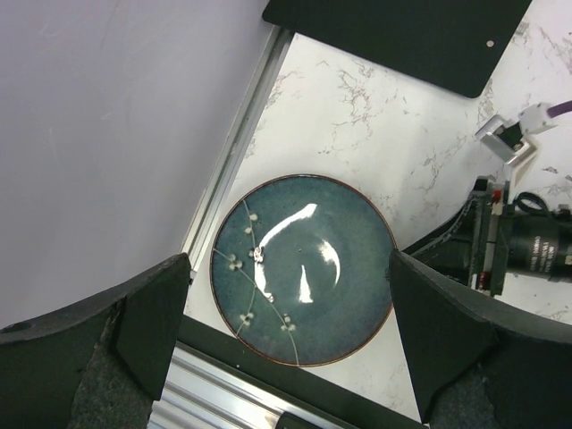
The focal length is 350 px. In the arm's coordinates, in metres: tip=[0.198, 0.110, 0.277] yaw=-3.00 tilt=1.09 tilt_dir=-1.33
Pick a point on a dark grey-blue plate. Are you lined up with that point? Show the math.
Dark grey-blue plate: at (302, 249)
Going straight down, the gripper lands at: (330, 276)
Offset right in the image: about -0.032 m
Offset up in the image: about 0.031 m
Image right, in the arm's axes = (cos(yaw), sin(yaw)) = (cos(-3.00), sin(-3.00)) = (-0.990, -0.141)
Image up, in the arm's axes = (-sin(yaw), cos(yaw)) = (0.141, -0.990)
Move = offset right * image right + offset up * image up = -0.032 * (-0.990, -0.141) + 0.031 * (0.141, -0.990) = (0.036, -0.026) m
Target = tip + move = (0.198, 0.110) + (0.036, -0.026) = (0.234, 0.084) m
Length of the move = sqrt(0.036^2 + (-0.026)^2) = 0.044 m
Lined up (within 0.02 m)? 0.044 >= 0.02, so no
